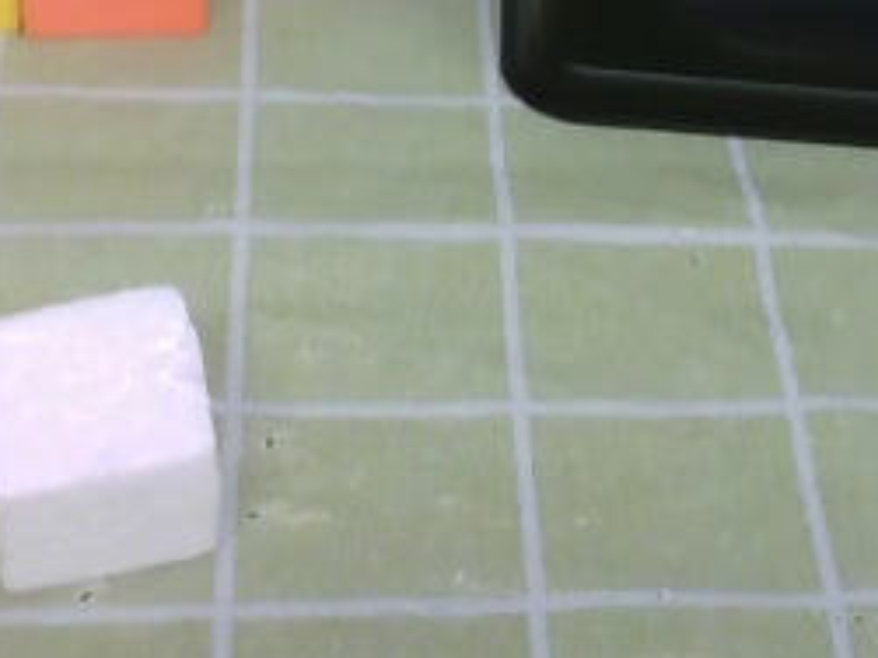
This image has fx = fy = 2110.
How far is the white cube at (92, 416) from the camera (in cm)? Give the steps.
Actual size ≈ 4.4 cm
Endpoints: (74, 303), (119, 572)
Size in pixels = sqrt((119 - 74)^2 + (572 - 303)^2) = 273 px
Depth = focal length * actual size / size in pixels = 2110 * 4.4 / 273 = 34.0 cm
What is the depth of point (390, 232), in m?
0.418
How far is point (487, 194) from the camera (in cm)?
43.1
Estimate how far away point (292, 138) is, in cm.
43.7
